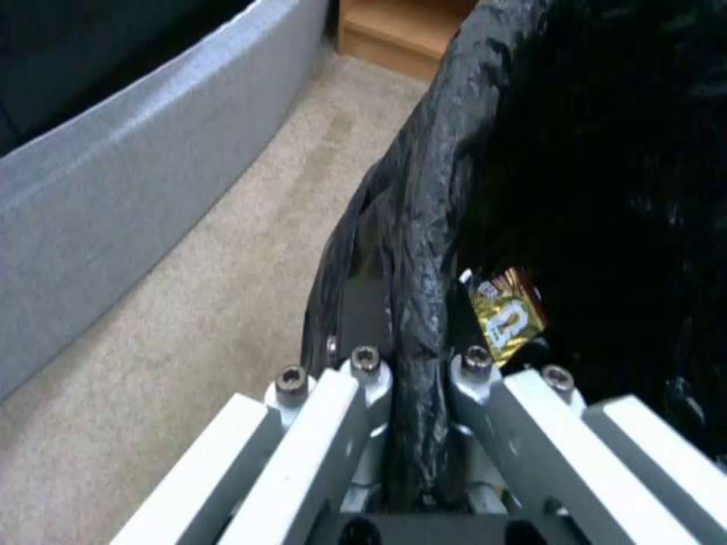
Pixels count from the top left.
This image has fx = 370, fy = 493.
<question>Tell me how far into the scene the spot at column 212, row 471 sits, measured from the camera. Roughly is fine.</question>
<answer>Measured from the camera, the spot at column 212, row 471 is 0.07 metres away.</answer>
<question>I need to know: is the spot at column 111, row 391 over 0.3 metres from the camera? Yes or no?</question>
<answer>Yes</answer>
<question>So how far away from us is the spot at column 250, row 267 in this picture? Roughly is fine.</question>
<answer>The estimated depth of the spot at column 250, row 267 from the camera is 0.56 metres.</answer>
